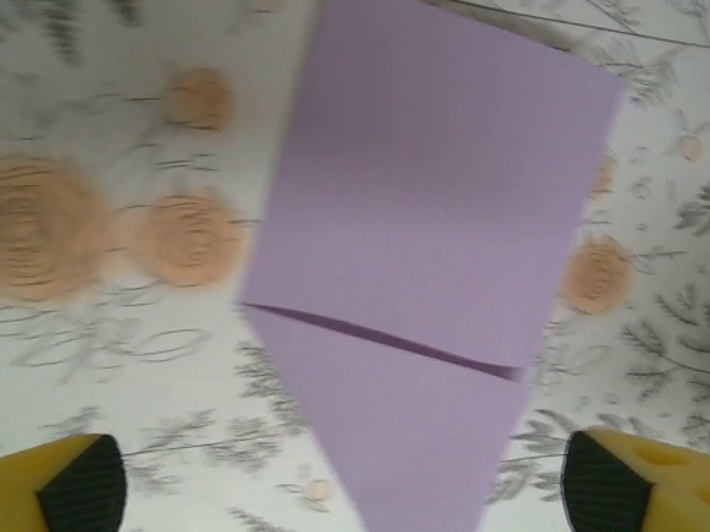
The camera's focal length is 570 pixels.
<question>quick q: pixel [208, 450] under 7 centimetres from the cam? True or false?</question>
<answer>False.</answer>
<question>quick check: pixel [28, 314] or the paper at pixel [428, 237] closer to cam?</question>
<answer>Pixel [28, 314].</answer>
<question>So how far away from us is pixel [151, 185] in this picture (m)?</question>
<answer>0.154 metres.</answer>
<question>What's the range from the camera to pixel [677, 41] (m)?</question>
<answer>0.214 metres.</answer>
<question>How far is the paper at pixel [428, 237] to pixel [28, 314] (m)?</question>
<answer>0.121 metres.</answer>
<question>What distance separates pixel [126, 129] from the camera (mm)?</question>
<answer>150 millimetres.</answer>
